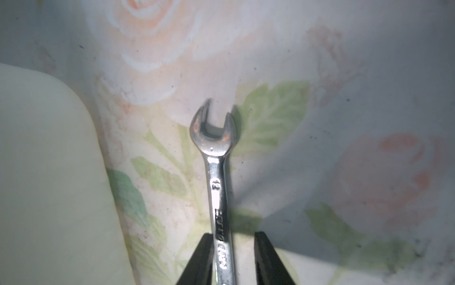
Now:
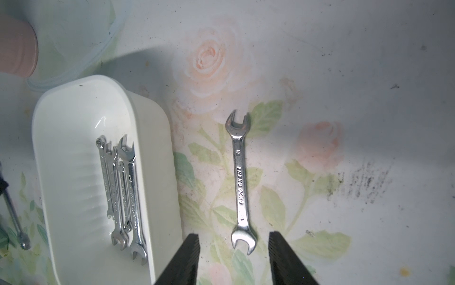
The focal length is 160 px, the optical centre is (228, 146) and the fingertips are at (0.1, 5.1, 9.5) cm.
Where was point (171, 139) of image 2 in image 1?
[100, 149]
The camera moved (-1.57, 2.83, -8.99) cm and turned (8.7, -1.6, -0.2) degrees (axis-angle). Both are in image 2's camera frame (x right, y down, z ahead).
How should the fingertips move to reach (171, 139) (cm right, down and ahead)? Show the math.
In image 1: (100, 149)
Lens distortion: small
Corrected for the turn = (100, 149) rotated by (-8.7, 1.6, 0.2) degrees = (105, 173)
Parallax in x = 105 - 171 = -66 px
Pixels from centre = 105 - 228 = -123 px
Depth = (focal length * move right - pixels from centre * move ahead) / parallax = (160 * (-1.57) - (-123) * (-8.99)) / (-66) = (-251.2 - 1105.77) / (-66) = -1356.97 / (-66) = 20.6 cm
Right of the camera: about -7.5 cm
Down from the camera: about -0.9 cm
Offset = (right, down, depth) - fingertips = (-7.5, -0.9, 20.6) - (0.1, 5.1, 9.5) = (-7.6, -6.0, 11.1) cm
If I closed now, would that point be between the fingertips? no
